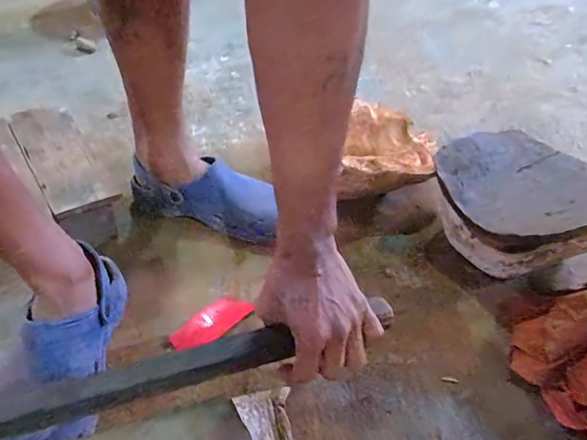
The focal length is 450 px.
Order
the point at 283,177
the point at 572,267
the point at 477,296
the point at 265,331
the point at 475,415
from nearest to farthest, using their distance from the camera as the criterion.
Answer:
the point at 283,177 → the point at 265,331 → the point at 475,415 → the point at 477,296 → the point at 572,267

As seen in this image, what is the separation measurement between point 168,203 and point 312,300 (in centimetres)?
36.1

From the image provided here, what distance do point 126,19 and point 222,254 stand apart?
310 millimetres

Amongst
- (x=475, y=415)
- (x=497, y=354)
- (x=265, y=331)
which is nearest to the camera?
(x=265, y=331)

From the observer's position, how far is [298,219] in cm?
38.9

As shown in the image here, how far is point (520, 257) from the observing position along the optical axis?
593mm

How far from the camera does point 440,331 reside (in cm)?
58.2

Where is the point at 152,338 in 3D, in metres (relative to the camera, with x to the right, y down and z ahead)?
(-0.175, 0.148, 0.542)

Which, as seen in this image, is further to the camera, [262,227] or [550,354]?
[262,227]

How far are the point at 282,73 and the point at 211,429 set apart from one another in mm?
292

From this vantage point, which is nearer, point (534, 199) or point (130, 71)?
point (130, 71)

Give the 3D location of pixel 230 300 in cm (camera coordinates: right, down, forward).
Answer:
(-8.4, 10.9, 59.3)

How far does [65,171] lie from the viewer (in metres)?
0.666

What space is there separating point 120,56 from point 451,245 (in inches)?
19.73

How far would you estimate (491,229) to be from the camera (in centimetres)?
58.3

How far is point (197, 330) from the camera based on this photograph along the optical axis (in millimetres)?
559

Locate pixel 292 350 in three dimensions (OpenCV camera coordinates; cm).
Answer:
(-0.2, 12.1, 40.4)

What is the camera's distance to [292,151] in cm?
36.3

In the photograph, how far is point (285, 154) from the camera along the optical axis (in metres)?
0.366

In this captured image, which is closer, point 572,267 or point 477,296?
point 477,296

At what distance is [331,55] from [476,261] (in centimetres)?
42.8

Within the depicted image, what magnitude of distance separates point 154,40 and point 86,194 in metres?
0.233

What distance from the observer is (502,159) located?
69.0cm
